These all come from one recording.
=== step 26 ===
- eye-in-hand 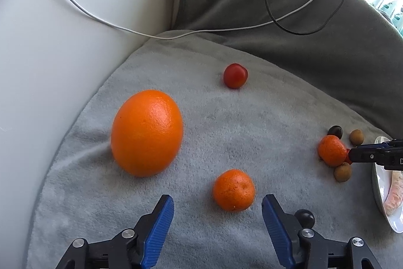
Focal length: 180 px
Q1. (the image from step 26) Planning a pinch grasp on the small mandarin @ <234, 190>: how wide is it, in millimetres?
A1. Around 36 mm

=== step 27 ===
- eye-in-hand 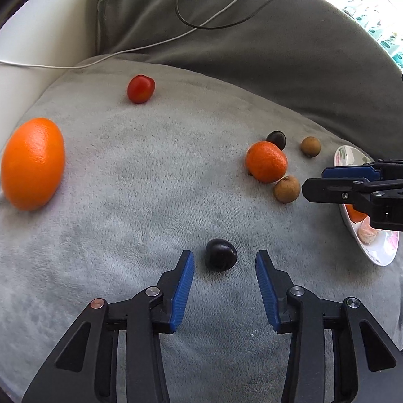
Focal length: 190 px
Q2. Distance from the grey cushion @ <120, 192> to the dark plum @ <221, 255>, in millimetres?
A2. Around 93 mm

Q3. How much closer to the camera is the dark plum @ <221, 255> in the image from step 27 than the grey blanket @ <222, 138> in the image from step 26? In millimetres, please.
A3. 61 mm

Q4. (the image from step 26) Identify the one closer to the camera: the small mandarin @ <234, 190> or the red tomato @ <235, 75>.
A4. The small mandarin

